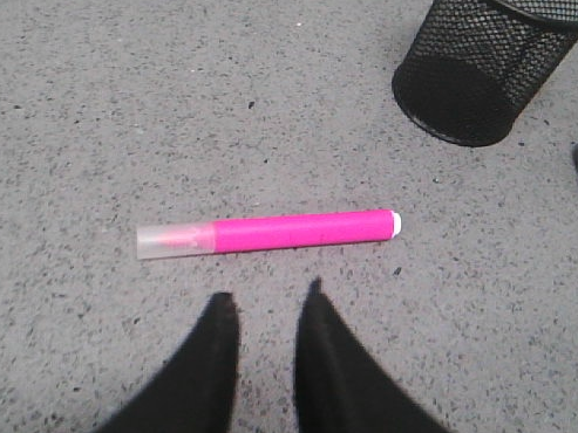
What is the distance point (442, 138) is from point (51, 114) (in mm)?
227

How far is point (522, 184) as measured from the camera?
35.0cm

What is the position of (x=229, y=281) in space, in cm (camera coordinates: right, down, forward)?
(-2.8, 3.0, 27.2)

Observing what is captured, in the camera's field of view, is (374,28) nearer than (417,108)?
No

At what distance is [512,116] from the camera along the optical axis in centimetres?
34.8

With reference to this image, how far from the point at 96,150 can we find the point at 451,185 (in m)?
0.198

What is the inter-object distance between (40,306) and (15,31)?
17.7 centimetres

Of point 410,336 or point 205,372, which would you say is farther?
point 410,336

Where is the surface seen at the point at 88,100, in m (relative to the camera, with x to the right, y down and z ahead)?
(-0.110, -0.064, 0.312)

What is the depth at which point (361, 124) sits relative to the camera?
0.349 m

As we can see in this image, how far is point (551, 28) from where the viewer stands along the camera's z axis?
28.0cm

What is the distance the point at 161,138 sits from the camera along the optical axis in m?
0.309

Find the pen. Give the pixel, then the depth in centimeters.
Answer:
(283, 232), 27.7 centimeters

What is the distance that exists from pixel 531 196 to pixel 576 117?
93 mm

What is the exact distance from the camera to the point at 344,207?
0.311 metres

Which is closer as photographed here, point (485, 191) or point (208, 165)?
point (208, 165)

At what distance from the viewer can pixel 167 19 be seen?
0.365 m

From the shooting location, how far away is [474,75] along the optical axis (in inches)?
12.53
